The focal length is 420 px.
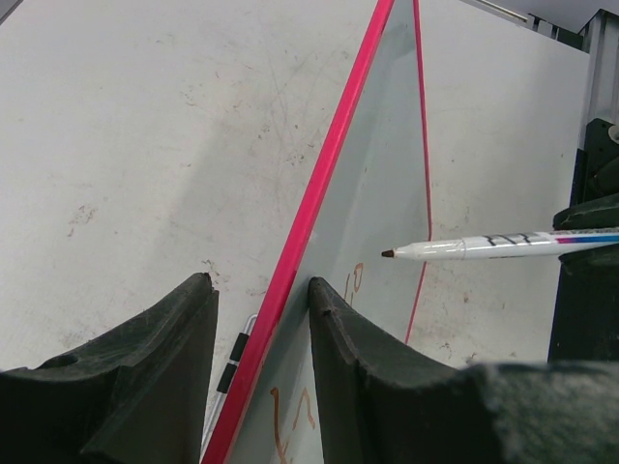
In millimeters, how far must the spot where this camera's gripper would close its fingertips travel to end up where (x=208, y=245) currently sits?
280

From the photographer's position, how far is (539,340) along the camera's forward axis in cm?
45.3

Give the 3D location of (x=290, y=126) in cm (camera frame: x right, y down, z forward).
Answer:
(-2.3, -12.2, 48.5)

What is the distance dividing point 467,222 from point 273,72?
289mm

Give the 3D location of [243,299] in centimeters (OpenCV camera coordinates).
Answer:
(-6.5, 6.5, 40.4)

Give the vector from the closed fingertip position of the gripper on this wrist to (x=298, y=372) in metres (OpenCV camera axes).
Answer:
(0.014, 0.031, 0.000)

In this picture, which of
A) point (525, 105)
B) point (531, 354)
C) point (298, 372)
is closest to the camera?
point (298, 372)

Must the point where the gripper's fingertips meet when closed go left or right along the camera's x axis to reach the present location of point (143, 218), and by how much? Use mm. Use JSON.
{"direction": "left", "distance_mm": 150}

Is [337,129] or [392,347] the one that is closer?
[392,347]

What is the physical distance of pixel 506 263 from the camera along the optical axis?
1.568 ft

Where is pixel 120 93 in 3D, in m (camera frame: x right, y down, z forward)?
(-0.214, -0.157, 0.456)

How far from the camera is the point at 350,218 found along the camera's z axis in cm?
17.9

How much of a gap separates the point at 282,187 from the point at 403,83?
242 millimetres

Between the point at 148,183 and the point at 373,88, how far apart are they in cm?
31.2

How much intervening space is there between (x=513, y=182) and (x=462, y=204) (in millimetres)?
78

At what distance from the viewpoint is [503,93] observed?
0.570 meters

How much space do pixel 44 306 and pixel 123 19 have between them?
35.4 cm

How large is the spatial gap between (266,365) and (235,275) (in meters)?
0.295

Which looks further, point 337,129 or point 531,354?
point 531,354

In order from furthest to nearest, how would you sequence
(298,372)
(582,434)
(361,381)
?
(298,372) > (361,381) > (582,434)

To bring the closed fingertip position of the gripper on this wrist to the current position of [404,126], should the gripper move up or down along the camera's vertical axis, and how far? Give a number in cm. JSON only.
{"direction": "up", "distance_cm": 7.8}

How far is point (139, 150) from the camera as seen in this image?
43.6cm

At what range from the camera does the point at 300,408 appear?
15.6 centimetres

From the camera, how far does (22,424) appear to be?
0.132 ft

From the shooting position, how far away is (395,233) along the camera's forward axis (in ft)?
0.838

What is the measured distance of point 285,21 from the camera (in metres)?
0.541

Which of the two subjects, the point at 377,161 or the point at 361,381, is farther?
the point at 377,161
